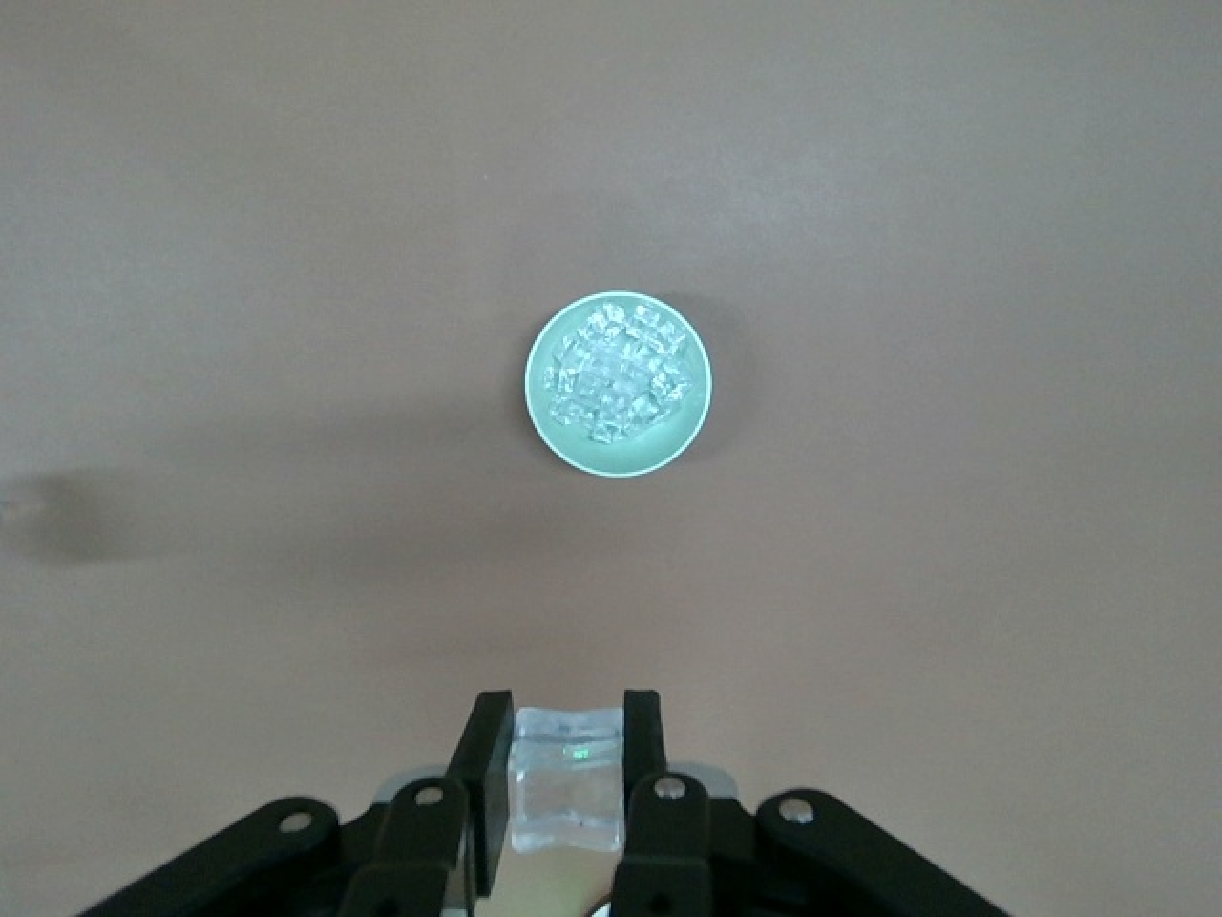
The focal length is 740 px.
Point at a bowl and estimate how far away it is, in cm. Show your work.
Location: (655, 447)
Edges: (526, 383), (711, 383)
Size in pixels = 711 - 526 = 185 px
Actual size ~ 13.6 cm
Depth = focal length * actual size / size in pixels = 740 * 13.6 / 185 = 54.4 cm
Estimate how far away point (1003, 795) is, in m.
0.659
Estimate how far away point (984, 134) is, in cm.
53.3
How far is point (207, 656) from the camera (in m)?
0.645
